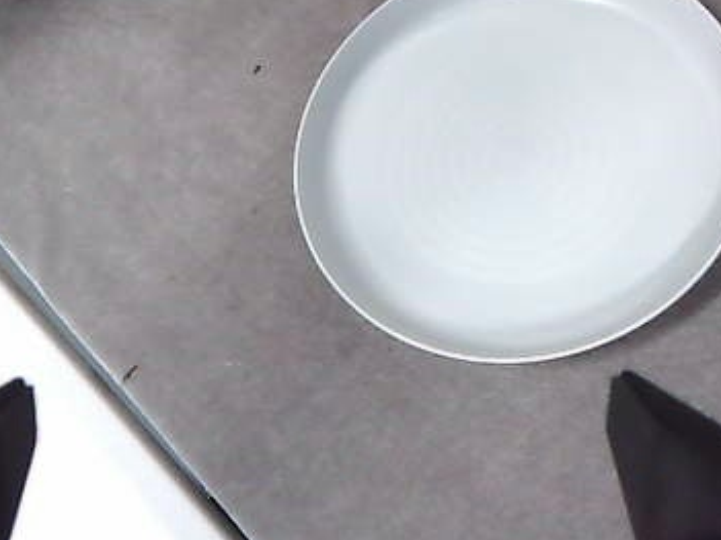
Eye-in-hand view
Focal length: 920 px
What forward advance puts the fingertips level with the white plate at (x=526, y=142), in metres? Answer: 0.265
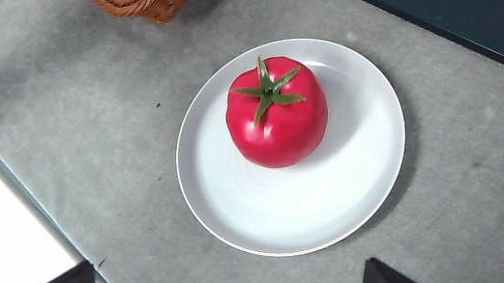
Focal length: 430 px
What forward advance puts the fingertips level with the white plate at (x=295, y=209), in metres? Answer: 0.206
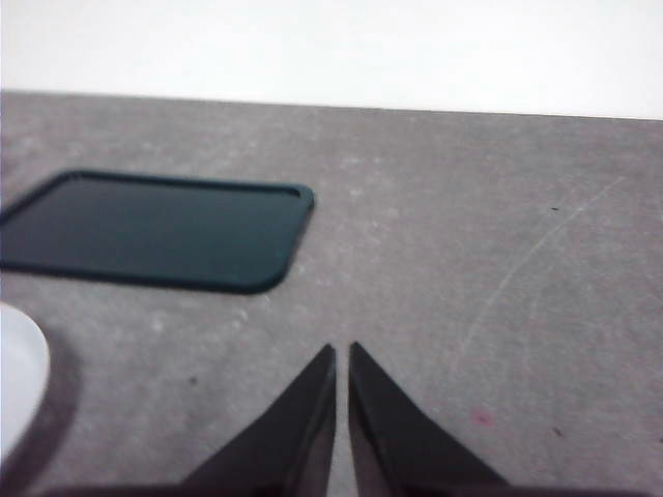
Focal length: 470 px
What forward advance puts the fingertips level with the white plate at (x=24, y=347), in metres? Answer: 0.132
